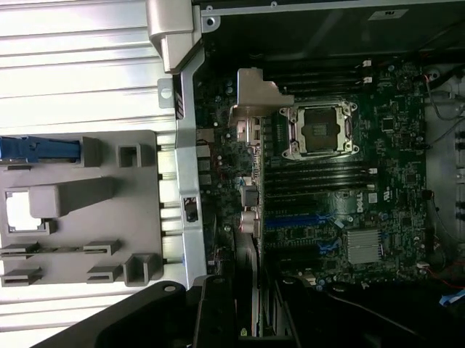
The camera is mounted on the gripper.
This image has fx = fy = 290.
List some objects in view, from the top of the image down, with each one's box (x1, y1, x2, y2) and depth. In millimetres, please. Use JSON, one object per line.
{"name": "green computer motherboard", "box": [196, 65, 426, 288], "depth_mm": 382}
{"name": "square silver processor", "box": [279, 100, 360, 161], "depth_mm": 370}
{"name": "gray plastic tray", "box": [0, 130, 163, 286], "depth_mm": 391}
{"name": "blue plastic connector", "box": [0, 136, 81, 163], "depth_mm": 258}
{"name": "square silver processor", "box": [6, 191, 42, 231], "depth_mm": 372}
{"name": "blue plastic connector", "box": [264, 214, 333, 228], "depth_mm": 378}
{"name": "silver heat sink", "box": [347, 229, 381, 265], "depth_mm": 379}
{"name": "blue plastic connector", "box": [317, 239, 341, 255], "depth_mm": 371}

